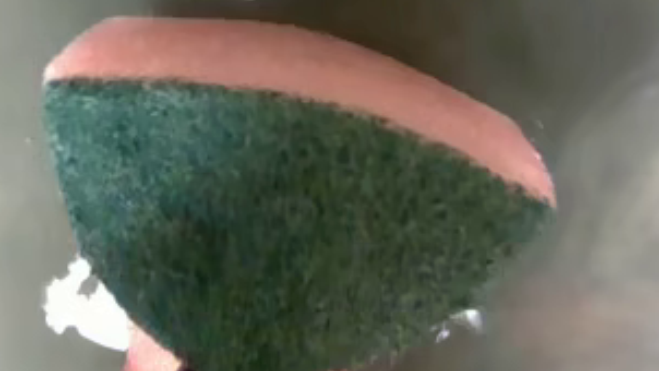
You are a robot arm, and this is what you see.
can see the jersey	No
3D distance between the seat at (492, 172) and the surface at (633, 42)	Not found
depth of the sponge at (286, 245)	0.08 meters
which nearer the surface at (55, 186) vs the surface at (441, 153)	The surface at (441, 153)
